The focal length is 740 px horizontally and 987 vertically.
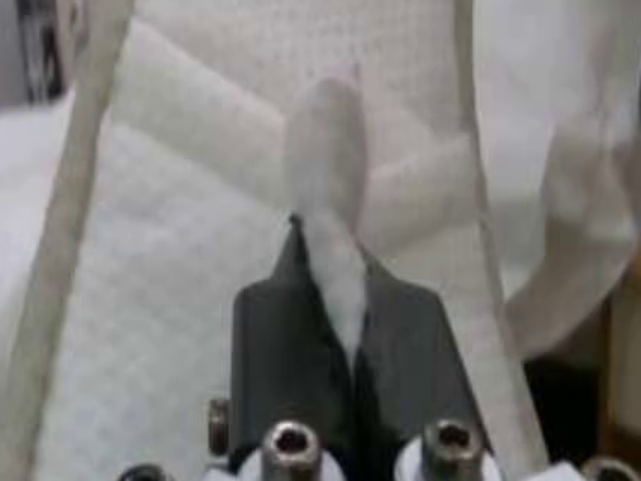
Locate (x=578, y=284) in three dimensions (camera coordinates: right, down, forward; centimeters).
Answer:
(29.0, 3.9, 85.6)

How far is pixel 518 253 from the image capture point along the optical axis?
2.625 ft

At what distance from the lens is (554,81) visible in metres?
1.070

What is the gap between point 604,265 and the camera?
869 millimetres

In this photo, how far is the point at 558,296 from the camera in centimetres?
84.5

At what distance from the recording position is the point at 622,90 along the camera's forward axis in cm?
108.6

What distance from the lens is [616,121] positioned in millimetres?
1059

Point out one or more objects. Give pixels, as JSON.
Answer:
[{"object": "pinched strap", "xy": [330, 193]}]

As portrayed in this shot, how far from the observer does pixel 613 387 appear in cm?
93.9

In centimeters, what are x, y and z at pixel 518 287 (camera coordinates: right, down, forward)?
(20.7, 3.8, 79.4)

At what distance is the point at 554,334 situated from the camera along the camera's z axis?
33.84 inches
